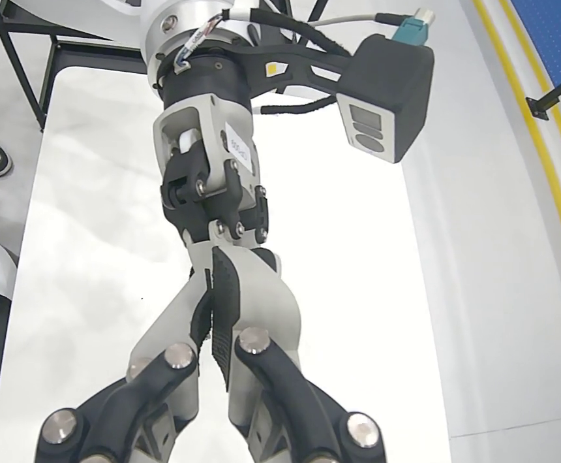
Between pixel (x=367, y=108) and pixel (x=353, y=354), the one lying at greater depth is pixel (x=353, y=354).
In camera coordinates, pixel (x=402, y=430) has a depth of 43.9 cm.
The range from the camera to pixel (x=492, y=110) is 161.9 cm.
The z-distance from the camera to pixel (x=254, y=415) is 8.3 cm.
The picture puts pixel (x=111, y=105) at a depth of 44.4 cm.
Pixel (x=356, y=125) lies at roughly 17.8 cm from the camera.
